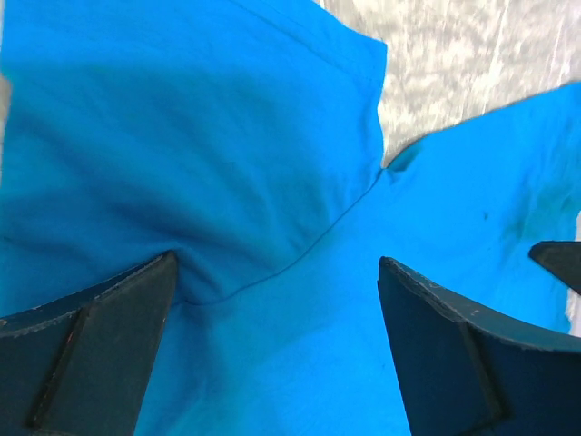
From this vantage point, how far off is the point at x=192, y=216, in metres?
It's 0.146 m away.

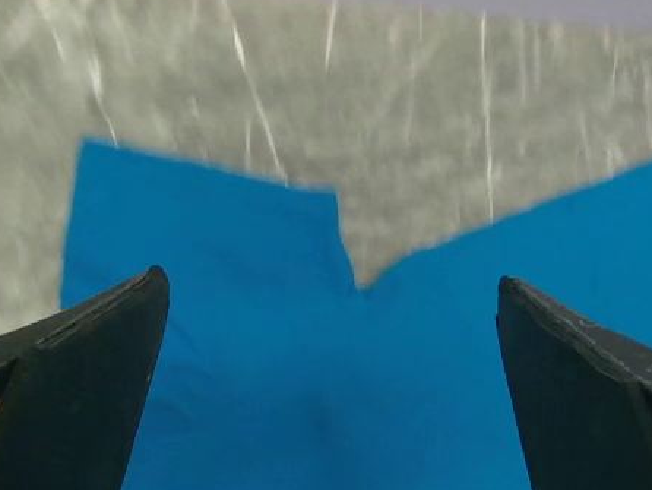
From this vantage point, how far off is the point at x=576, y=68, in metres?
It's 0.540 m away.

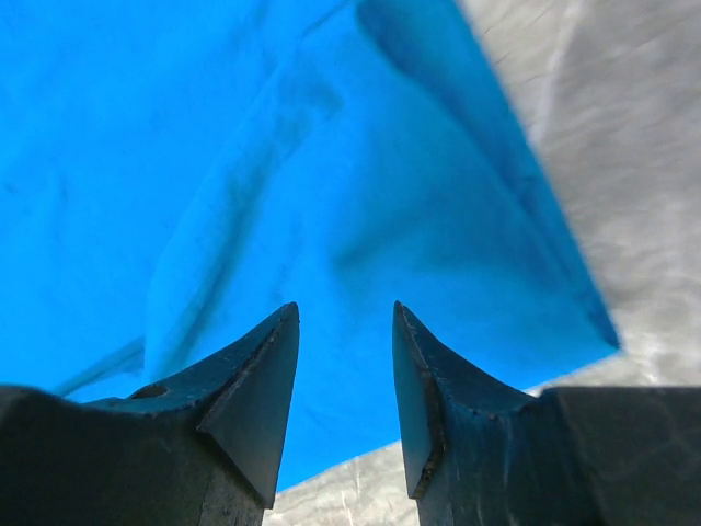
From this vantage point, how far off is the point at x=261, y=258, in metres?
It's 0.177 m away.

